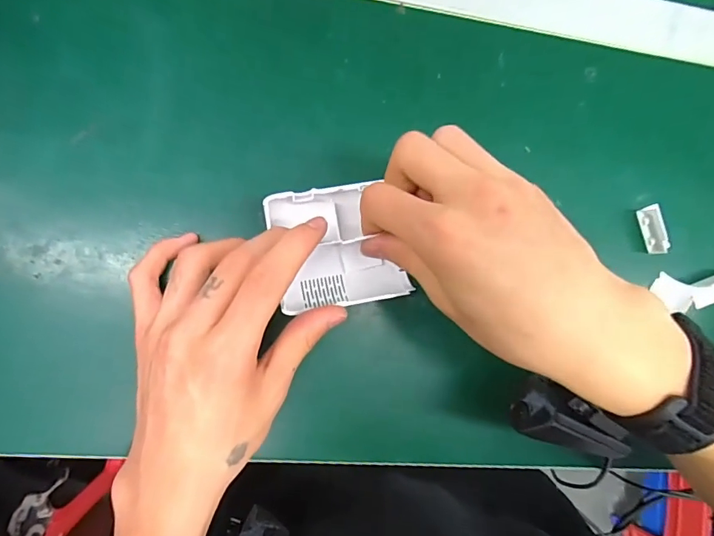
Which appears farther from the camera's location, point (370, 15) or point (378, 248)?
point (370, 15)

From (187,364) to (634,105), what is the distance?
34.8cm

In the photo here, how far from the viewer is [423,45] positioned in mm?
301

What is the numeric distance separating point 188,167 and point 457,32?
0.197 m

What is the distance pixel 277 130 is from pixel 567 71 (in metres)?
0.209

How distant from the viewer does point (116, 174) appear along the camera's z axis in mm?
257

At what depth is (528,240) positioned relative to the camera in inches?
7.94

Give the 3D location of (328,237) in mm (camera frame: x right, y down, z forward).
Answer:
(-18, -18, 265)

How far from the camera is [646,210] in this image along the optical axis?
33.0 cm

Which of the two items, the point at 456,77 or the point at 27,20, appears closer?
the point at 27,20

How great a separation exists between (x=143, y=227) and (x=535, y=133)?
0.267 metres

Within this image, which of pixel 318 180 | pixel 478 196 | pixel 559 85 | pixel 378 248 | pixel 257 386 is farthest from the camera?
pixel 559 85

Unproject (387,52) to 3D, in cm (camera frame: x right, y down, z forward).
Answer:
(1.9, -14.0, 29.6)

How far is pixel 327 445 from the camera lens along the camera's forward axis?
0.960ft

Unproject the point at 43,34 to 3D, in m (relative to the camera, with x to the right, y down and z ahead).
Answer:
(-0.178, -0.132, 0.245)

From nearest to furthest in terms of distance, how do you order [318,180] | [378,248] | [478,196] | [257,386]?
[478,196] < [257,386] < [378,248] < [318,180]

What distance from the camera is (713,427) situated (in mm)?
207

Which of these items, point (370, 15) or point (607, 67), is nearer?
point (370, 15)

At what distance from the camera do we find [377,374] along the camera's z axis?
12.43 inches

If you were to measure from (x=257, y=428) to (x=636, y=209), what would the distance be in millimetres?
300

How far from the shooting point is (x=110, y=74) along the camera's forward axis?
251 mm

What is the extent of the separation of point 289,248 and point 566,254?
0.127 meters

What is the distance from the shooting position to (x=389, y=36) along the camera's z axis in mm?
296
